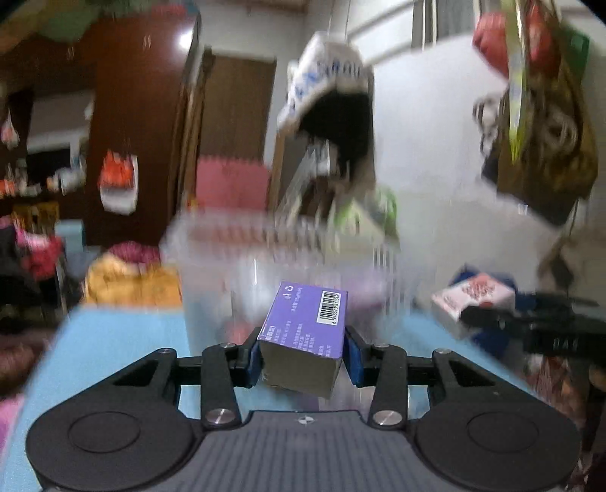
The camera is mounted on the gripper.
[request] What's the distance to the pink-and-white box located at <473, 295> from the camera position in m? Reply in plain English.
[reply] 0.218 meters or so.
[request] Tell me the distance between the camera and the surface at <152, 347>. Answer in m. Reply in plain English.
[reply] The depth is 0.274 meters.
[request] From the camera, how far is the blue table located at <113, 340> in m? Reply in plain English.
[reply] Close to 0.263 meters.
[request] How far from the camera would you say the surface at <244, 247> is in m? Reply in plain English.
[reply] It's 0.383 meters away.
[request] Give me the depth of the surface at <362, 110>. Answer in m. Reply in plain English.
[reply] It's 1.277 meters away.
